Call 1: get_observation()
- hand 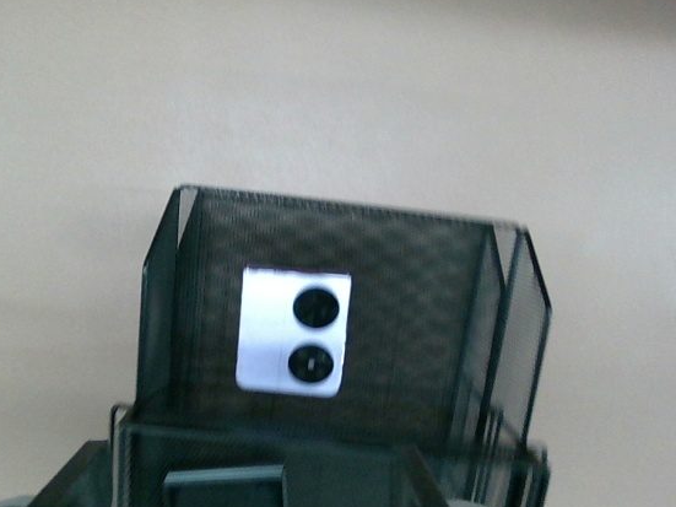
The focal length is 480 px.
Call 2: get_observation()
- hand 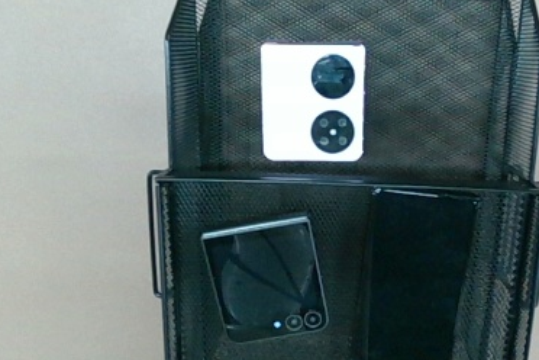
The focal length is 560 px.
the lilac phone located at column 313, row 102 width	7.4 cm.
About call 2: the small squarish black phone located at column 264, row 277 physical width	7.1 cm.
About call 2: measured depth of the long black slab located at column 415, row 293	39.6 cm.
